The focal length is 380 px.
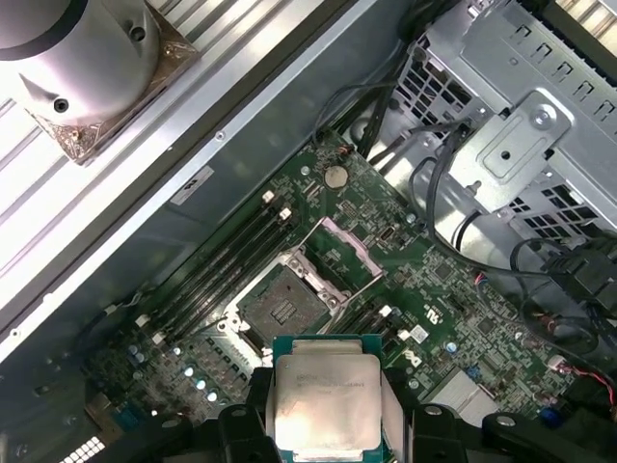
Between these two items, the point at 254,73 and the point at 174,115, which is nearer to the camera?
the point at 254,73

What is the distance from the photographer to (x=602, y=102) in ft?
0.831

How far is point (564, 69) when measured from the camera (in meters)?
0.255

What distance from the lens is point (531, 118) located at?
25.4cm

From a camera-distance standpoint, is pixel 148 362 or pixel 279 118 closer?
pixel 279 118

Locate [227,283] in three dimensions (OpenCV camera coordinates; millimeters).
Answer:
(-68, 41, 330)

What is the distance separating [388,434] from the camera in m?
0.136

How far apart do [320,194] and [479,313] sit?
0.171m

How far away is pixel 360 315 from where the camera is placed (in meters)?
0.322

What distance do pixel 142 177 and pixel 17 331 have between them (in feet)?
0.316

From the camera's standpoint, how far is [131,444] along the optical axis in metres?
0.096

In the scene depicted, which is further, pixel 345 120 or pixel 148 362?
pixel 345 120

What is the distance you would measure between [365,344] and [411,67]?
22.3cm

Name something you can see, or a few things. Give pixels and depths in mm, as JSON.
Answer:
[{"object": "cpu", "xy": [328, 399], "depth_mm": 153}]

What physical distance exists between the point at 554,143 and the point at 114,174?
14.56 inches

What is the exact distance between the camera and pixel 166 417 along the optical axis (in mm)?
108

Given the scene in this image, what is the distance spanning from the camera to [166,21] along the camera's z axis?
1.189 ft

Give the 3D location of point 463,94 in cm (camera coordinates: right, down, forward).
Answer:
(11.1, -10.0, 26.9)
